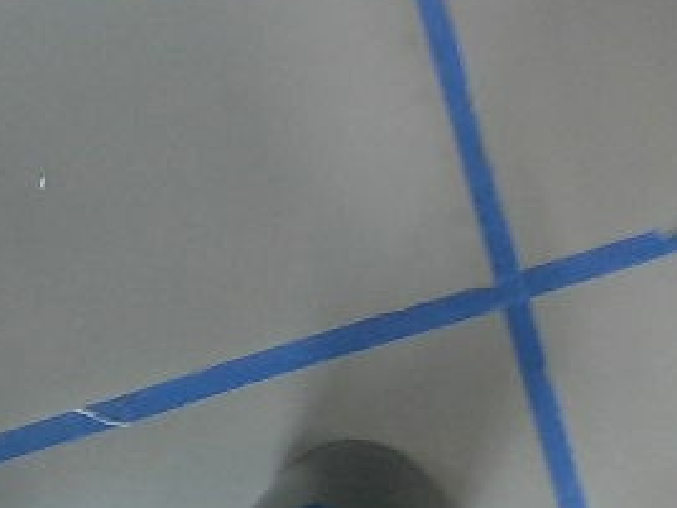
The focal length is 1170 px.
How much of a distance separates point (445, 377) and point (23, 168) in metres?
0.164

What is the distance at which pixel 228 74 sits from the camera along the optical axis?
413mm

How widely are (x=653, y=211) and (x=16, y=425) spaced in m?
0.237

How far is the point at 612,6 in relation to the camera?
0.401 meters

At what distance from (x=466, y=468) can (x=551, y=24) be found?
158 mm

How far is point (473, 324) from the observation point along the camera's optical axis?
1.334 ft

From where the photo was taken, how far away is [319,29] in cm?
41.0

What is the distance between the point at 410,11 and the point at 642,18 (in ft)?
0.263

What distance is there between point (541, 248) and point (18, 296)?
0.184 metres

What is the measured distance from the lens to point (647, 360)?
1.317 feet

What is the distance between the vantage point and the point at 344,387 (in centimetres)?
41.1

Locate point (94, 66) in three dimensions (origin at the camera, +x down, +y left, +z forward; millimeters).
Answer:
(-64, 84, 417)

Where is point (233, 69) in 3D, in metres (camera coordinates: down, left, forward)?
(-0.063, 0.036, 0.413)

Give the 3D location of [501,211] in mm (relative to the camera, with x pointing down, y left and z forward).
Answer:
(-15, -57, 405)

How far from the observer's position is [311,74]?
41.0cm

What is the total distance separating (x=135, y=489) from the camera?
1.374 feet

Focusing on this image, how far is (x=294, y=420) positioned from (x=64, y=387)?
0.269 ft

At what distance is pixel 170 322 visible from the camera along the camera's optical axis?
41.7cm
